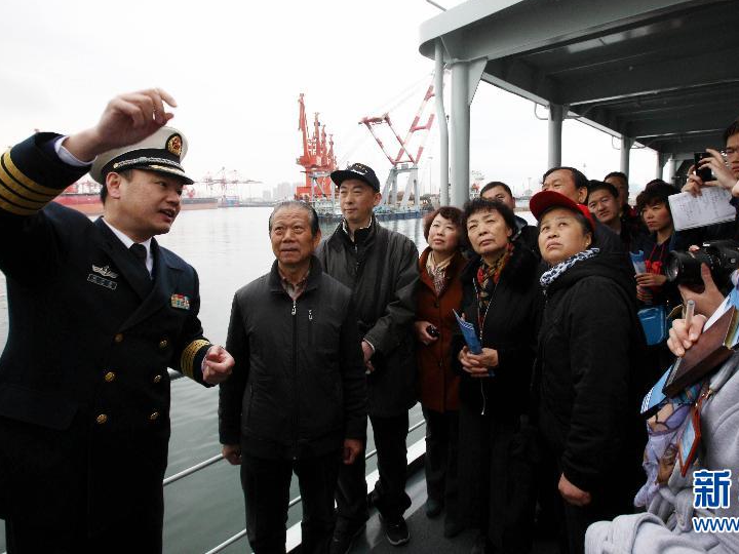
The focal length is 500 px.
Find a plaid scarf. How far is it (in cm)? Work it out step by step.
Location: (490, 281)
Opposite edges: (479, 326), (508, 242)
Size in pixels = sqrt((508 - 479)**2 + (326 - 242)**2) = 89 px
Actual size ~ 25.8 cm
Distance from the camera = focal length * actual size / size in pixels = 500 * 25.8 / 89 = 144.9 cm
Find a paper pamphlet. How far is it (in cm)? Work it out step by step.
Location: (701, 208)
Opposite edges: (671, 212), (731, 204)
Size in pixels = sqrt((731 - 671)**2 + (212 - 204)**2) = 61 px
Actual size ~ 17.6 cm
Distance from the camera = focal length * actual size / size in pixels = 500 * 17.6 / 61 = 144.3 cm
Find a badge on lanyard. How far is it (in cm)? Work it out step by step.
Location: (691, 435)
Opposite edges: (681, 475), (704, 385)
Size in pixels = sqrt((704 - 681)**2 + (475 - 385)**2) = 93 px
Actual size ~ 11.8 cm
Distance from the camera = focal length * actual size / size in pixels = 500 * 11.8 / 93 = 63.4 cm
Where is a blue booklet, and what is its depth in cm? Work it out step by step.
Location: (469, 337)
Opposite edges: (454, 309), (491, 376)
Size in pixels = sqrt((491 - 454)**2 + (376 - 309)**2) = 77 px
Actual size ~ 19.3 cm
Distance from the camera = focal length * actual size / size in pixels = 500 * 19.3 / 77 = 125.3 cm
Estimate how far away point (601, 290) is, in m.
1.038
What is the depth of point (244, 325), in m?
1.295
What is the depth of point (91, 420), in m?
0.909
